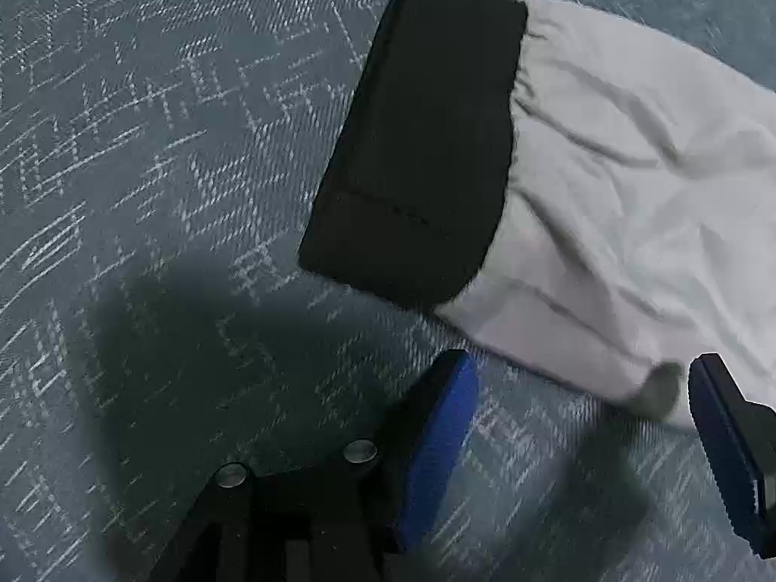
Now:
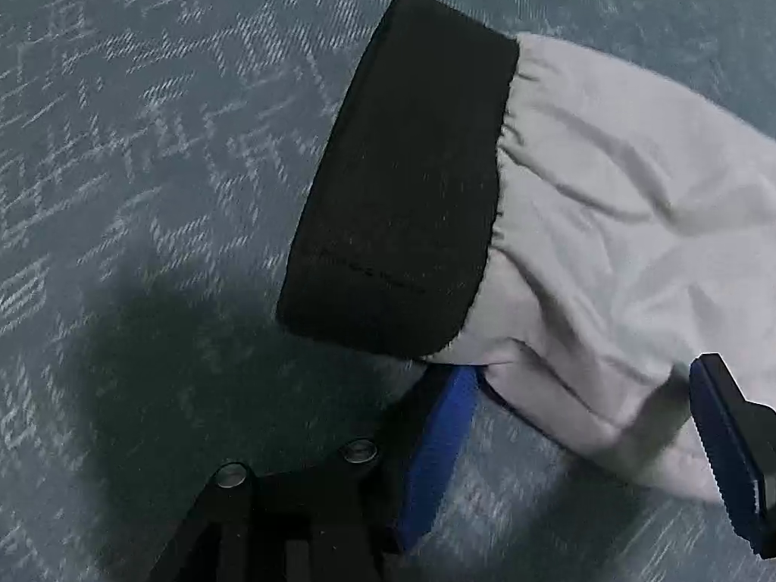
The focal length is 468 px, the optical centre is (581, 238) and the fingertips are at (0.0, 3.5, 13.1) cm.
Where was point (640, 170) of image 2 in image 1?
[646, 118]
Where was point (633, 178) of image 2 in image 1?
[639, 126]
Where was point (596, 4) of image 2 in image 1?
out of view
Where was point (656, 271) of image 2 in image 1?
[665, 212]
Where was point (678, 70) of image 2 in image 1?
[676, 26]
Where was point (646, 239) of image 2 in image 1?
[653, 182]
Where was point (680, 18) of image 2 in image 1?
out of view
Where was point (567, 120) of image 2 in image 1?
[575, 74]
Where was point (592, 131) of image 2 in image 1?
[599, 83]
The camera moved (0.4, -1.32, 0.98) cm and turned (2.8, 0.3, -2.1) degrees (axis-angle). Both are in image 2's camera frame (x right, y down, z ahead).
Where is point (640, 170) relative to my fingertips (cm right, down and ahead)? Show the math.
Same point in image 1: (646, 118)
Lens distortion: too large to triangulate
Depth by eye ≈ 14.4 cm
Right of the camera = (x − centre x) × depth ÷ focal length = (640 − 581) × 14.4 ÷ 468 = 1.8 cm
Down from the camera = (y − centre y) × depth ÷ focal length = (170 − 238) × 14.4 ÷ 468 = -2.1 cm
From the fingertips = (right, down, depth) − fingertips = (1.8, -2.1, 14.4) − (0.0, 3.5, 13.1) = (1.8, -5.6, 1.3) cm
If I closed now, would that point be between the fingertips? no
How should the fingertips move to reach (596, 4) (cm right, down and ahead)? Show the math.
Same point in image 1: out of view, so can't triangulate
Depth by eye ≈ 18.1 cm
Right of the camera ≈ 0.6 cm
Down from the camera ≈ -10.0 cm
From the fingertips = (right, down, depth) − fingertips = (0.6, -10.0, 18.1) − (0.0, 3.5, 13.1) = (0.6, -13.5, 5.0) cm
If I closed now, would that point be between the fingertips? no
